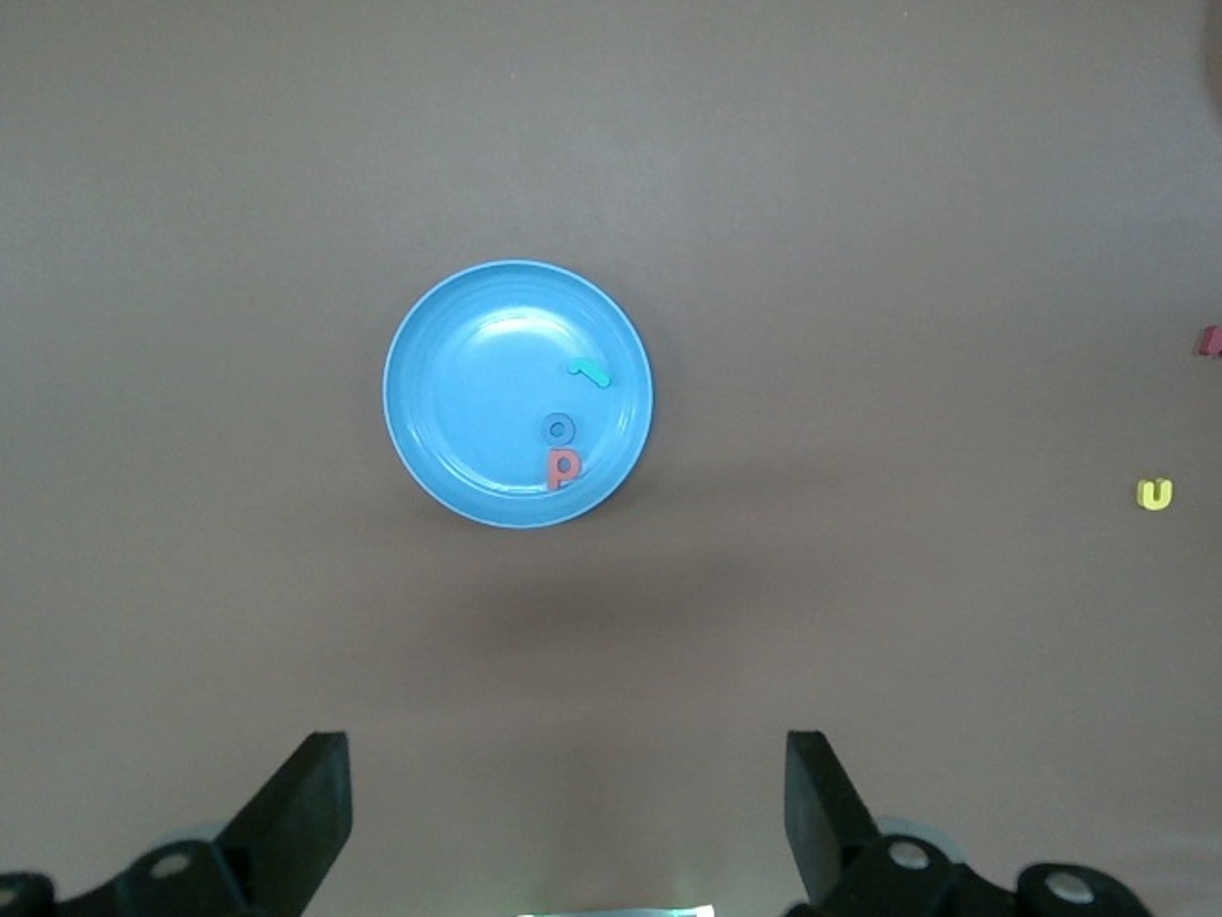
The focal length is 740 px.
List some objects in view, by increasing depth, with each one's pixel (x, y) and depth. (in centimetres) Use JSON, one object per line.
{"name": "blue plate", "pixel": [518, 392], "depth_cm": 56.3}
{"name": "red plastic letter", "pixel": [564, 465], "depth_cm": 56.9}
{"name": "yellow letter u", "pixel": [1152, 495], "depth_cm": 59.6}

